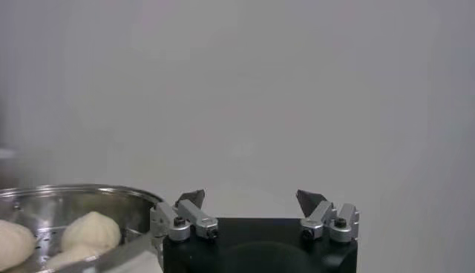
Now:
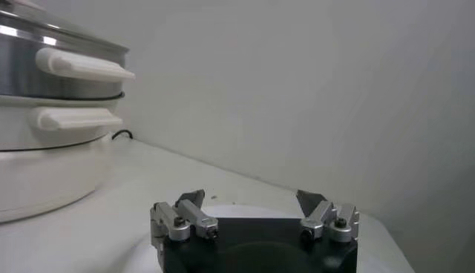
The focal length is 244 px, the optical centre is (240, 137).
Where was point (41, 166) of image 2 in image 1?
out of view
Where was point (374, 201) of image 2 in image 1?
out of view
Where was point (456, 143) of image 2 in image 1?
out of view
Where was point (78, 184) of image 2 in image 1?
out of view
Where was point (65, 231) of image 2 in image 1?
out of view
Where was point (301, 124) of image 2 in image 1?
[388, 253]
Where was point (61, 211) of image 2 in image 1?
out of view
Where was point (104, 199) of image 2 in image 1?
out of view
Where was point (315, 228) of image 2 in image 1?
on the gripper
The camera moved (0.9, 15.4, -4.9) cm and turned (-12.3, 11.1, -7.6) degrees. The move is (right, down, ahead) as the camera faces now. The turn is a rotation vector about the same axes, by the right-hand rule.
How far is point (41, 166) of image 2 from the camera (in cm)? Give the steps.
Same point in image 1: out of view, so can't triangulate
Depth ≈ 26.9 cm
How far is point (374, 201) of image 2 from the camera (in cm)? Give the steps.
Same point in image 1: out of view, so can't triangulate
Depth ≈ 51.8 cm
